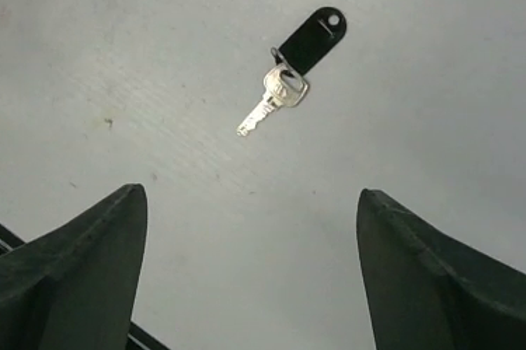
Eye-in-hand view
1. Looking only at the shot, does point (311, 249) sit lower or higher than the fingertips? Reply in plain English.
Point (311, 249) is lower in the shot.
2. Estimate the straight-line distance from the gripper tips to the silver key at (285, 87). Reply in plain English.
0.185 m away.
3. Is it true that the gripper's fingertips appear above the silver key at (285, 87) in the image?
No.
